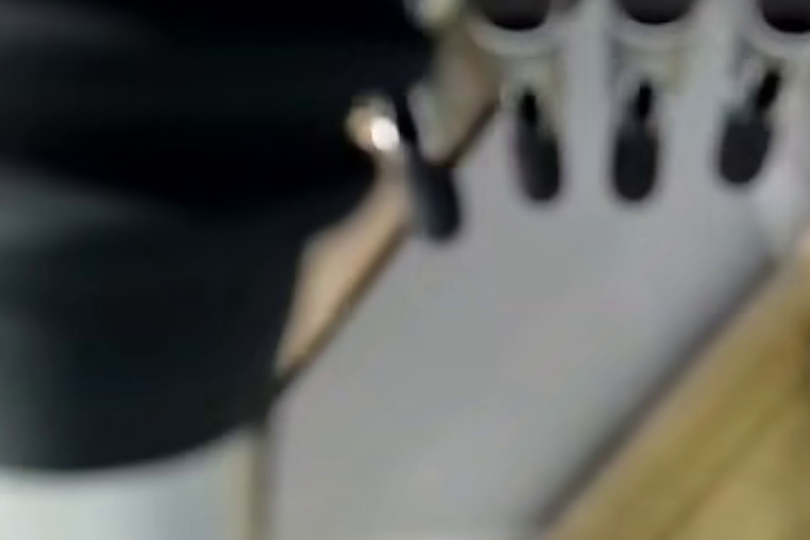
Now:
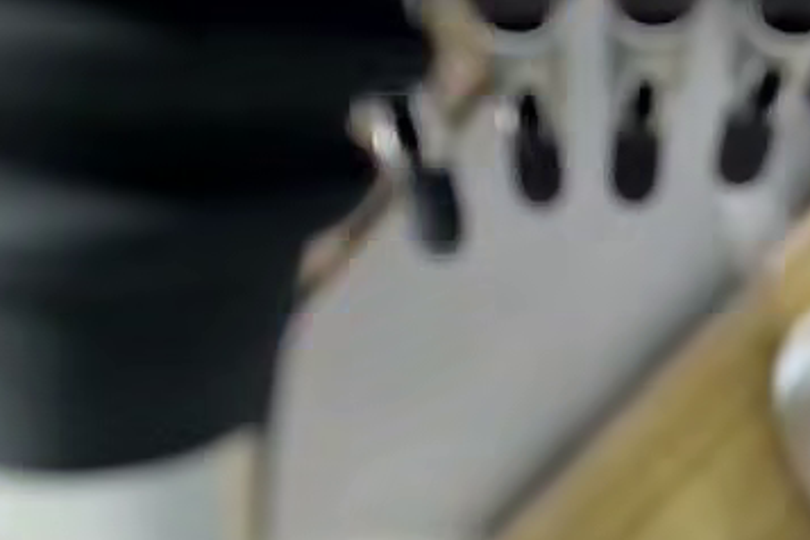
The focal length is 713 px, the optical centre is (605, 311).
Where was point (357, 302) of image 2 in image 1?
[401, 307]
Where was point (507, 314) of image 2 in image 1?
[546, 310]
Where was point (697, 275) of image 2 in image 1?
[733, 261]
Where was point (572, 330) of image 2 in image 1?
[612, 322]
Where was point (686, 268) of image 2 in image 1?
[721, 255]
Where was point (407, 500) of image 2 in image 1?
[459, 499]
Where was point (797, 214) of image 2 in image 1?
out of view
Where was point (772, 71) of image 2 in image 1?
on the gripper
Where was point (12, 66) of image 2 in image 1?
on the gripper
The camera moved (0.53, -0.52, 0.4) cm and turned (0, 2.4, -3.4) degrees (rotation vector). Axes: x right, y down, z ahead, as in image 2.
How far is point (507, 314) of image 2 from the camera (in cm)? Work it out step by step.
Match in image 1: (546, 310)
Lens distortion: small
Corrected for the turn = (546, 310) rotated by (0, -2.4, 3.4) degrees = (516, 306)
Parallax in x = 516 - 507 = 9 px, too small to triangulate
Depth ≈ 46.1 cm
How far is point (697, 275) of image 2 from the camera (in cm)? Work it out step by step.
Match in image 1: (733, 261)
Lens distortion: small
Corrected for the turn = (733, 261) rotated by (0, -2.4, 3.4) degrees = (705, 268)
Parallax in x = 705 - 697 = 8 px, too small to triangulate
Depth ≈ 47.5 cm
